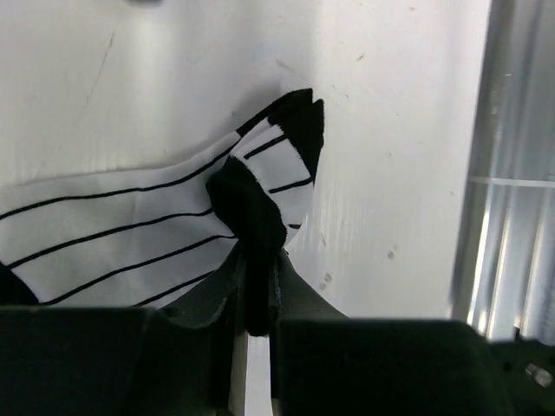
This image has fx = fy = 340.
If I drew a straight line from point column 114, row 173 to point column 242, row 30, how long would it be? Answer in millimetres.
84 mm.
Depth of point column 101, row 237 from the viewer? Answer in millimetres.
145 mm.
Where along the depth axis is point column 242, row 30, counting from the camera? Answer in millimetres.
150 mm.
How far away from the viewer does point column 114, row 173 sit? Answer in millimetres.
143 mm.
Compute the depth of point column 217, row 177 in camera coordinates. Answer in millimetres.
133 mm.
